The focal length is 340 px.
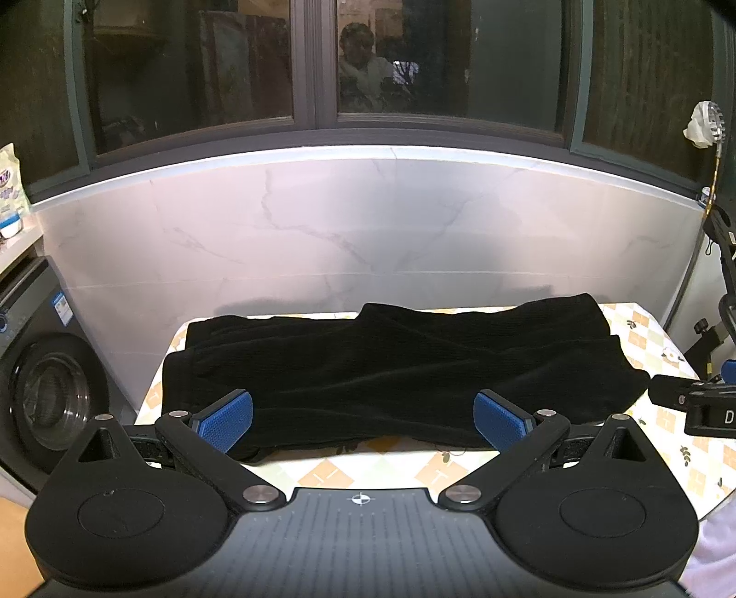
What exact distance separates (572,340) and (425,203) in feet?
1.383

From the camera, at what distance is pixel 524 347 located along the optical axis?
0.540 m

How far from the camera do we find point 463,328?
571 millimetres

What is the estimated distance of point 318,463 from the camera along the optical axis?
0.411 metres

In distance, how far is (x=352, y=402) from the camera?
47.6 cm

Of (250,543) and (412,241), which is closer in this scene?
(250,543)

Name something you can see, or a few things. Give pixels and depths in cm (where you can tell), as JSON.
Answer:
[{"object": "washing machine", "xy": [42, 382]}, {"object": "marble-look wall", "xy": [368, 230], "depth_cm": 78.2}]

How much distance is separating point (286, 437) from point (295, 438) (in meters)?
0.012

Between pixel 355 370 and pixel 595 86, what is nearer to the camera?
pixel 355 370

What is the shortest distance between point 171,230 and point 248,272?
0.239 metres

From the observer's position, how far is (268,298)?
0.904 metres

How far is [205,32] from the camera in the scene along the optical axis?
0.608m

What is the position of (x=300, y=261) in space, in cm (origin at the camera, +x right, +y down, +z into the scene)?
(-17.3, -10.0, 83.6)

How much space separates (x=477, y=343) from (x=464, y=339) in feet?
0.076

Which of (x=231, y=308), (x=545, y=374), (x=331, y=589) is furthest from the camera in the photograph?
(x=231, y=308)

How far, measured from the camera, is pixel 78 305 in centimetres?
93.6

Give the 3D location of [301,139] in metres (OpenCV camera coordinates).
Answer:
(-0.157, -0.368, 0.711)

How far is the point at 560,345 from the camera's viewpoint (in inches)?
21.09
